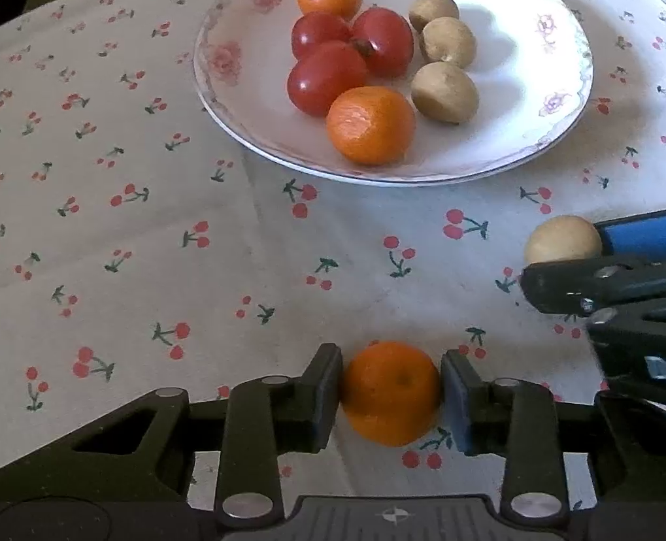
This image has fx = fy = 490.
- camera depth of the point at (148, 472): 2.7 inches
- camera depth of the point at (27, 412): 6.6 inches
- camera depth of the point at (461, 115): 7.6 inches
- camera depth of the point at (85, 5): 10.9 inches
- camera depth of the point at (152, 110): 9.0 inches
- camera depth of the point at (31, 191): 8.3 inches
